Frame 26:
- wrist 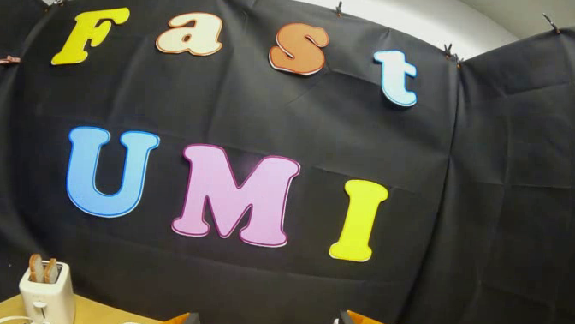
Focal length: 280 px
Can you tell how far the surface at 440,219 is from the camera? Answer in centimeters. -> 95.1 cm.
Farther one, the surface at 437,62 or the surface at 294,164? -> The surface at 437,62.
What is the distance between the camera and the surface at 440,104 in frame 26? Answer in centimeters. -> 103.7 cm.
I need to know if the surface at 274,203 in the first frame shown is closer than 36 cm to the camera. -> No.
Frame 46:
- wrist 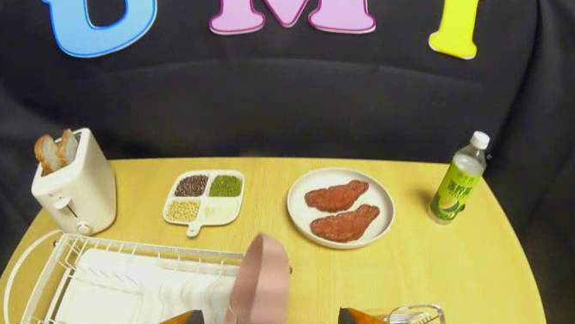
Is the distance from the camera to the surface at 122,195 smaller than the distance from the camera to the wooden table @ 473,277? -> No.
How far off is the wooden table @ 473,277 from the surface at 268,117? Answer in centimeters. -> 60.4 cm.
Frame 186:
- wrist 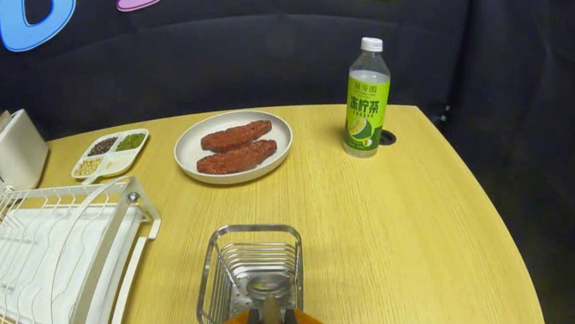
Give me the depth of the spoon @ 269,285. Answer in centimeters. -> 23.0 cm.
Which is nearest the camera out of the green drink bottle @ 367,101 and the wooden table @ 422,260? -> The wooden table.
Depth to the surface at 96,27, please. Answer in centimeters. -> 49.2 cm.
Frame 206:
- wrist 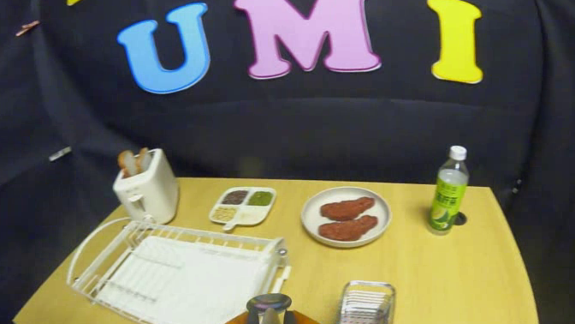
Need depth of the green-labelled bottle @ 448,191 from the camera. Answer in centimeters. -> 48.9 cm.
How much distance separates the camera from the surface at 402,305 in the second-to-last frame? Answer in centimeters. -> 23.7 cm.
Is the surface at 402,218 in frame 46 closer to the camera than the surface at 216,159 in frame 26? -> Yes.
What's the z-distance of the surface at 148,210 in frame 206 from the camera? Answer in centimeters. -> 65.3 cm.
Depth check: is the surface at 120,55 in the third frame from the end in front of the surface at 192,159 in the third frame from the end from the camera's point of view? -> Yes.
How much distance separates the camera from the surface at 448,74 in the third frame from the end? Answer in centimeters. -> 63.5 cm.
